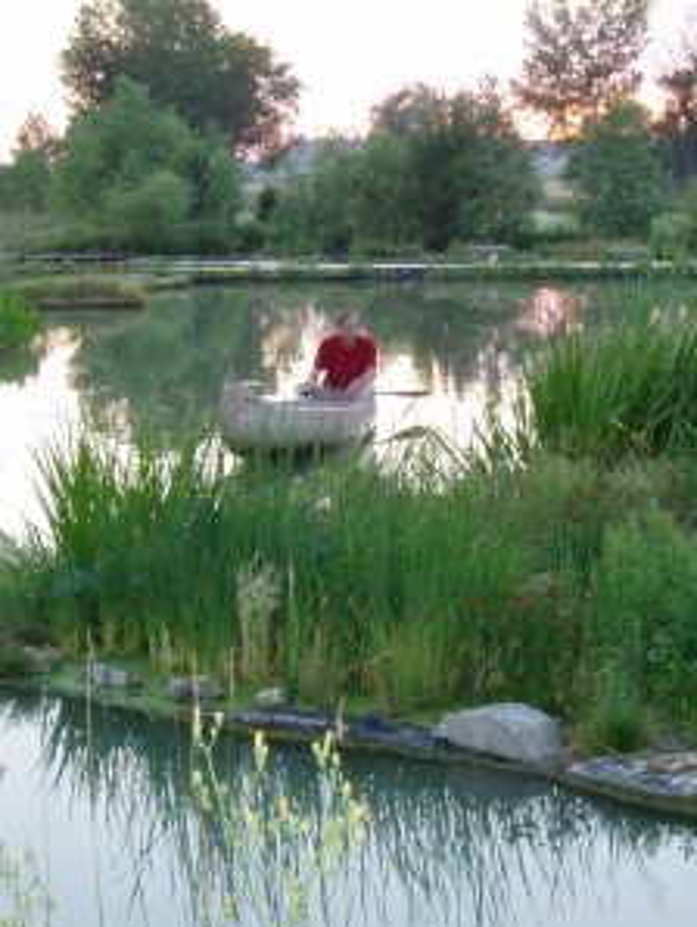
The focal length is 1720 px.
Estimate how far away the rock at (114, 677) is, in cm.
782.8
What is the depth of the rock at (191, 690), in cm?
760.9
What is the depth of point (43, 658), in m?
8.055
